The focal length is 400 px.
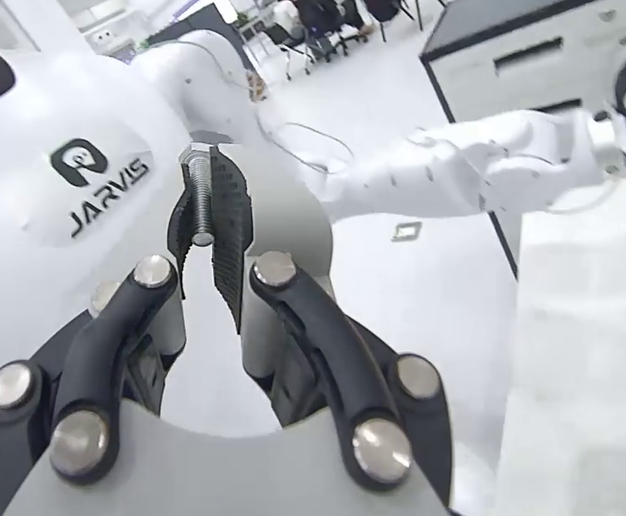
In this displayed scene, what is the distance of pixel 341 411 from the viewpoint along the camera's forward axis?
0.229 feet

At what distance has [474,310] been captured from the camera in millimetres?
1438

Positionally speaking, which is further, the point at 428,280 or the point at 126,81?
the point at 428,280

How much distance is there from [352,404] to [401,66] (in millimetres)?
3641

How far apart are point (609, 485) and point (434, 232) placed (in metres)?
1.42

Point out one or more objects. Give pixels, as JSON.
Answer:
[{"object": "threaded metal bolt", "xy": [196, 199]}]

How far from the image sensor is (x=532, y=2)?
69.3cm

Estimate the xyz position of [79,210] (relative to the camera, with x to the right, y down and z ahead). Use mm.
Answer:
(-143, -25, 222)

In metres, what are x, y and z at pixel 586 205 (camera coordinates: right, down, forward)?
(0.401, -0.077, 0.648)

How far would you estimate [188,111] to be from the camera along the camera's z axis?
1.286ft

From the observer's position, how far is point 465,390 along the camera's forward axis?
1.27 meters

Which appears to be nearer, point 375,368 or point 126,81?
point 375,368

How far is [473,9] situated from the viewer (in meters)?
0.84

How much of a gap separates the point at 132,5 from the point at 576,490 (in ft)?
21.24

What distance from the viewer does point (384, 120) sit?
2768mm

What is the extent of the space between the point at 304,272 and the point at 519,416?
1.642 ft

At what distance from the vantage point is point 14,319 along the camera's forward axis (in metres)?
0.21

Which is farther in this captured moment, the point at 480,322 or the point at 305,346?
the point at 480,322
